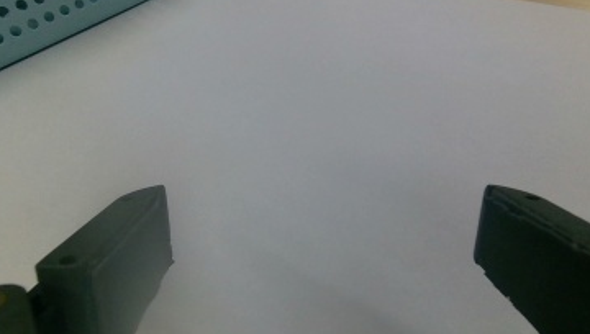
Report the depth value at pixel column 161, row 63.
28.7 centimetres
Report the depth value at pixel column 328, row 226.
16.8 centimetres
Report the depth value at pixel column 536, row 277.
7.5 centimetres
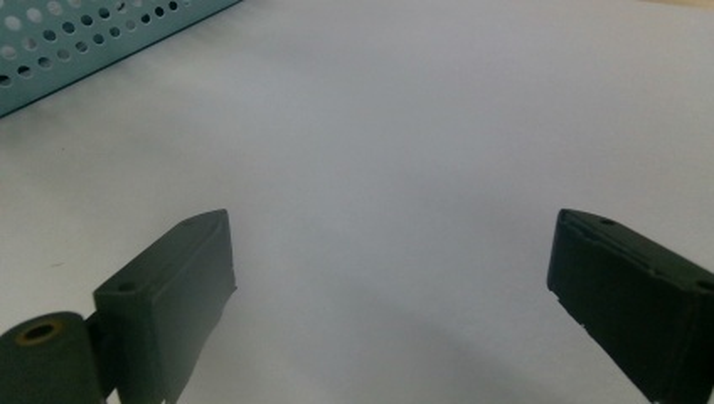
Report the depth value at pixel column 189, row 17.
35.8 centimetres
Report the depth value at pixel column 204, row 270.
7.9 centimetres
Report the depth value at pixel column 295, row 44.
31.4 centimetres
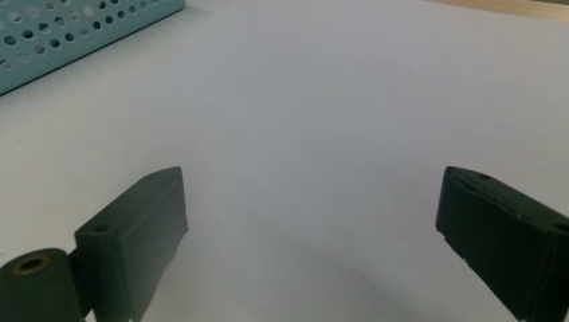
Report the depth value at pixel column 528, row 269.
6.3 centimetres
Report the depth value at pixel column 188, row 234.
15.8 centimetres
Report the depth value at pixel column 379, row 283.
13.2 centimetres
